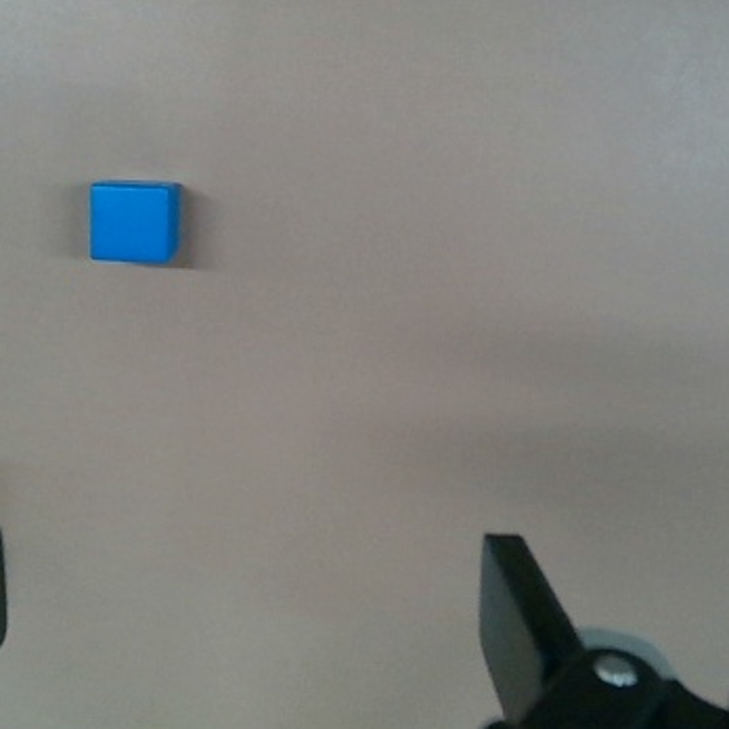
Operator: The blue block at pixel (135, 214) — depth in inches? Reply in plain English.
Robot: Around 20.1 inches.
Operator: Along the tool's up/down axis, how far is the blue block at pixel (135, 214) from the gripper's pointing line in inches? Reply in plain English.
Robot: Jog 1.8 inches up.
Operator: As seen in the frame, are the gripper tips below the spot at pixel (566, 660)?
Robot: No.
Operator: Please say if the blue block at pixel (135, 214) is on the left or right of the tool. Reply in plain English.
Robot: Left, no doubt.
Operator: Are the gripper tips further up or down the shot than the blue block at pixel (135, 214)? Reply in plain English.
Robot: In the shot, the gripper tips appear further down.
